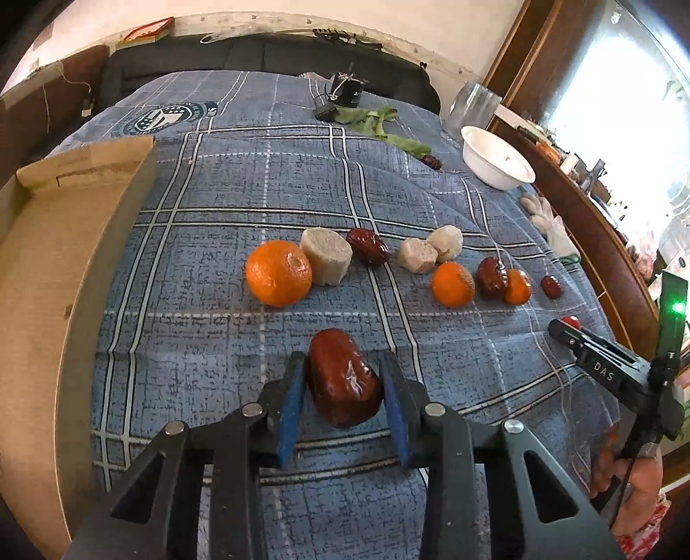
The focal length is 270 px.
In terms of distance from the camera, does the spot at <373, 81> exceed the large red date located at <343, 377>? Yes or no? Yes.
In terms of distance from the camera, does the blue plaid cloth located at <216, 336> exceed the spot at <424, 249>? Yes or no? No.
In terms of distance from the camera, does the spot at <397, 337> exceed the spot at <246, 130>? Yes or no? No.
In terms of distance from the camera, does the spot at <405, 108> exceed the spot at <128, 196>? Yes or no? Yes.
